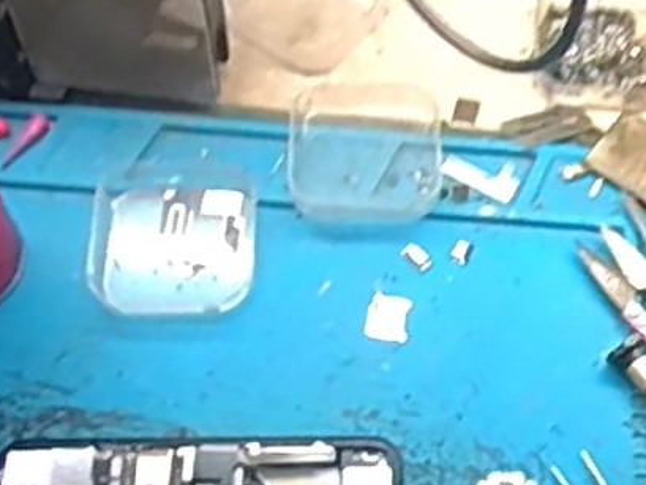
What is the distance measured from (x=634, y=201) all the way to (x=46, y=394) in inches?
9.64

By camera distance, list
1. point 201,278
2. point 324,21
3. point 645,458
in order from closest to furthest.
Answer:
point 645,458, point 201,278, point 324,21

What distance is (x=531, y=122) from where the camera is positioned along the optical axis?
1.466 ft

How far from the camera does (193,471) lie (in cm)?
35.8

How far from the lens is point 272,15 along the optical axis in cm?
48.6

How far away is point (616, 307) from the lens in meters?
0.389

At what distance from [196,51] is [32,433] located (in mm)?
170

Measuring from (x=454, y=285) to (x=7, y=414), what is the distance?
0.174 metres

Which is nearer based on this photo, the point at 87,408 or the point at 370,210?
the point at 87,408

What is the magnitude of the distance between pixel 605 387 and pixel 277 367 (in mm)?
125

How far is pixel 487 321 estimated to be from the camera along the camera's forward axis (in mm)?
393

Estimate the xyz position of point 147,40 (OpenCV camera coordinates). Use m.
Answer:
(-0.071, -0.083, 0.432)

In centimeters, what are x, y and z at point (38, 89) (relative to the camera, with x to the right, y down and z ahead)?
(-11.9, -6.4, 44.8)

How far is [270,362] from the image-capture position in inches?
15.20

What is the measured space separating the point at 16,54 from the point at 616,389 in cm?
27.7

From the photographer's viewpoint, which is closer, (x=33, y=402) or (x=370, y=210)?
(x=33, y=402)

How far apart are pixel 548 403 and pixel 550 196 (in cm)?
9.4

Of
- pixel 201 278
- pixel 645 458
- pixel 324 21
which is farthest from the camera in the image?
pixel 324 21

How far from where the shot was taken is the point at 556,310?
1.286 feet

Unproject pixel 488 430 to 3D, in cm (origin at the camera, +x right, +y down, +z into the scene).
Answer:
(6.2, 7.0, 36.9)

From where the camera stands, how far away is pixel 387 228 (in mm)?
414

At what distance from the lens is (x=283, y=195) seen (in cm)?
41.9
